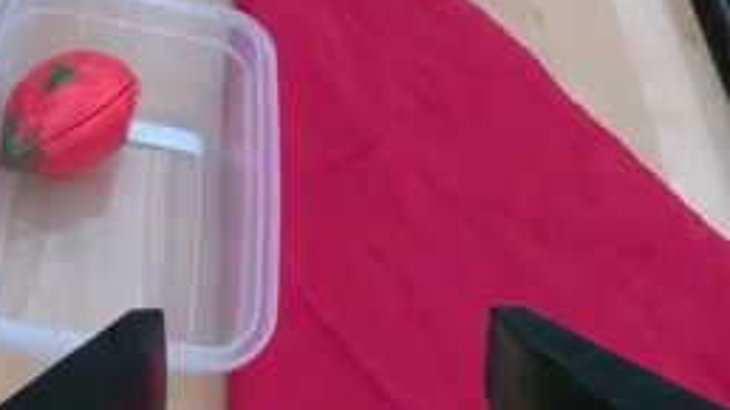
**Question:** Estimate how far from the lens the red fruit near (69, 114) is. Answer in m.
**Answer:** 0.347 meters.

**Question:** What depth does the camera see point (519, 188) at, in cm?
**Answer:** 47.9 centimeters.

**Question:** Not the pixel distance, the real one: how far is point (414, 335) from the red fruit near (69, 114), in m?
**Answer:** 0.175 meters.

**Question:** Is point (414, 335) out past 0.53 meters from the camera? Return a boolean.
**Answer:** False

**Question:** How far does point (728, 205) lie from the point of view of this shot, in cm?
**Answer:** 53.6 centimeters.

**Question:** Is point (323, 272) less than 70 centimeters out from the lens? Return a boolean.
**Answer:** True

